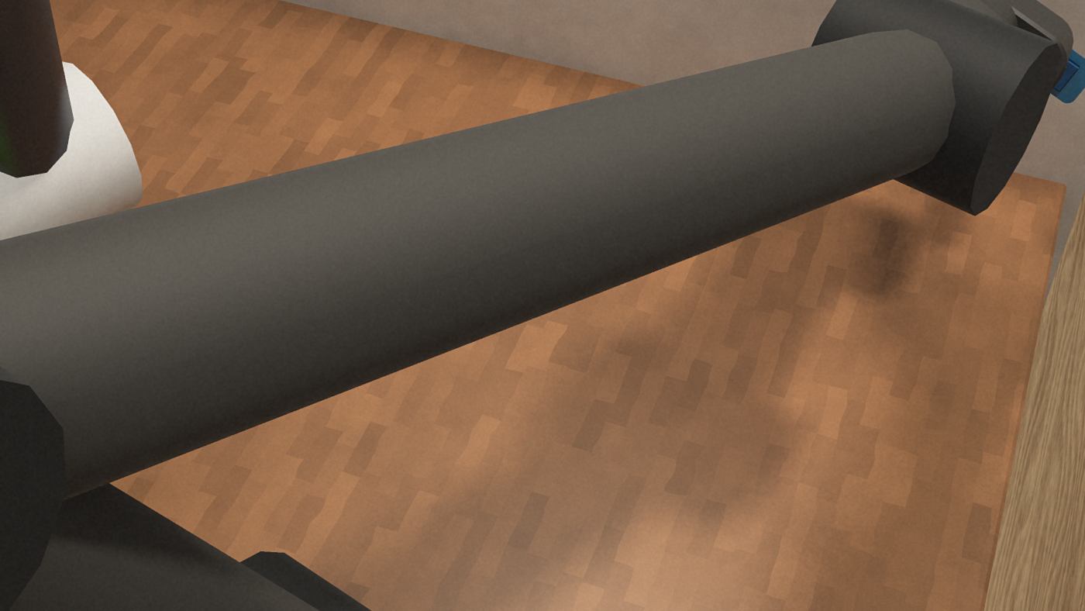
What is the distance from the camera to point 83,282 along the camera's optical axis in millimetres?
312

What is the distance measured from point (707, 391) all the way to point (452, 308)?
0.44 m

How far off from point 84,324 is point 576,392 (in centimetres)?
51.3

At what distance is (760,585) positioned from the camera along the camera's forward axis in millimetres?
728

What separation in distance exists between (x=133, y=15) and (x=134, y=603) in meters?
0.73

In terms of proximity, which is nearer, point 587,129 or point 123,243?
point 123,243

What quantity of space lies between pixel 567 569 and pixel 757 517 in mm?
95

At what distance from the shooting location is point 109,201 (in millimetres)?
728

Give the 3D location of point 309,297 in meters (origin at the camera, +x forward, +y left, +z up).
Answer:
(0.348, 0.051, 0.002)

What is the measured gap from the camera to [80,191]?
0.71 m

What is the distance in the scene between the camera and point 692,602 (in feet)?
2.37

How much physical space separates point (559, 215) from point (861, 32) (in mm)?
232

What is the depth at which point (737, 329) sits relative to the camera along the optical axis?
2.754ft

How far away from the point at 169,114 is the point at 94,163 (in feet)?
0.82

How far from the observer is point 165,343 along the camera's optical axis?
1.047 ft

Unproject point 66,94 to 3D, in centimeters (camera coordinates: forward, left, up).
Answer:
(69.4, 20.7, 9.2)

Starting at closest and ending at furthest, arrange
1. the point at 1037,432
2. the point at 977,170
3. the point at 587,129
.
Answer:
the point at 587,129 < the point at 977,170 < the point at 1037,432

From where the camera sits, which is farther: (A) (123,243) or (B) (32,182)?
(B) (32,182)

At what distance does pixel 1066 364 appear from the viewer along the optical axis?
6.016 feet

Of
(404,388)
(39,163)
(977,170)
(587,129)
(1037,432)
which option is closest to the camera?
(587,129)

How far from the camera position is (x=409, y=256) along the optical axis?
1.219 feet

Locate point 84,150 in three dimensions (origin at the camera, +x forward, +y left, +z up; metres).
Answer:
(0.709, 0.204, 0.069)
